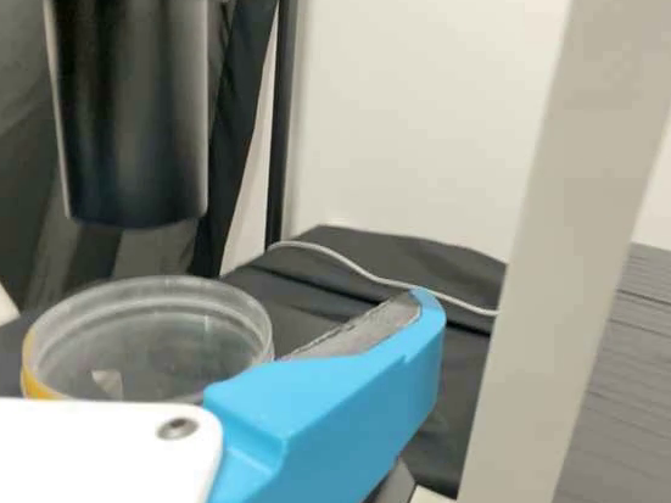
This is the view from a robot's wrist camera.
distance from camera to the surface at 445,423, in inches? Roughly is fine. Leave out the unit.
21
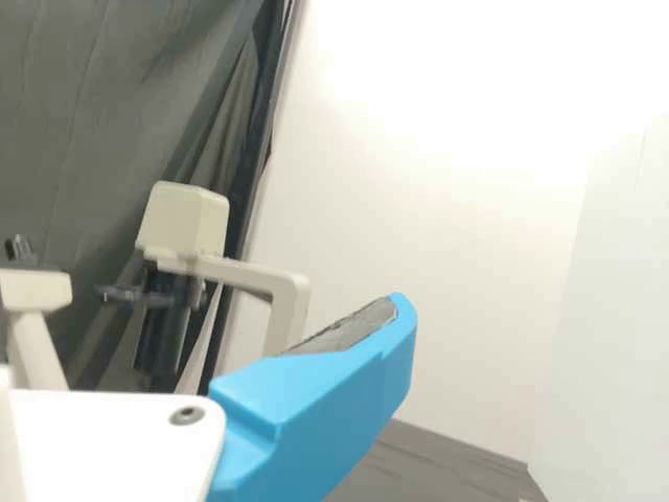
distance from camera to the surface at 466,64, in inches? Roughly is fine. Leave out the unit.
44
